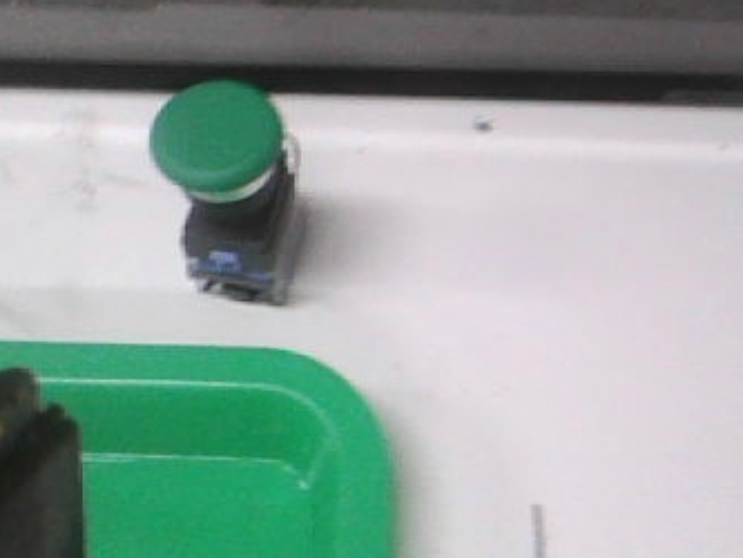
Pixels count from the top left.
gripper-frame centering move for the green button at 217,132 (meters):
left: 0.06, down: 0.04
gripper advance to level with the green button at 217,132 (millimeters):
192
